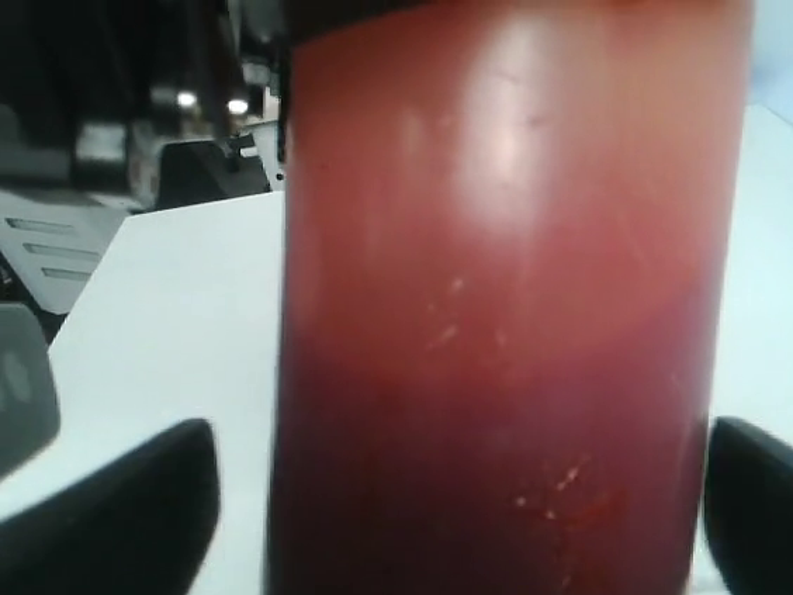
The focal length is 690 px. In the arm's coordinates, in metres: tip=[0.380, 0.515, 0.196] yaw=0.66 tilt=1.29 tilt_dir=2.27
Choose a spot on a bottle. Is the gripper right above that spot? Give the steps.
Bottle: at (511, 168)
Going straight down, the gripper lands at: (457, 503)
Error right in the image ~ 0.014 m
Error up in the image ~ 0.000 m
Image right, in the arm's axes = (cos(yaw), sin(yaw)) = (cos(0.66), sin(0.66)) = (0.790, 0.613)
Image up, in the arm's axes = (-sin(yaw), cos(yaw)) = (-0.613, 0.790)
Move = error right * image right + error up * image up = 0.014 * (0.790, 0.613) + 0.000 * (-0.613, 0.790) = (0.011, 0.009) m
New position = tip + move = (0.380, 0.515) + (0.011, 0.009) = (0.391, 0.524) m
Length of the move = sqrt(0.011**2 + 0.009**2) = 0.014 m
Lined up (within 0.02 m)? 0.014 < 0.02, so yes
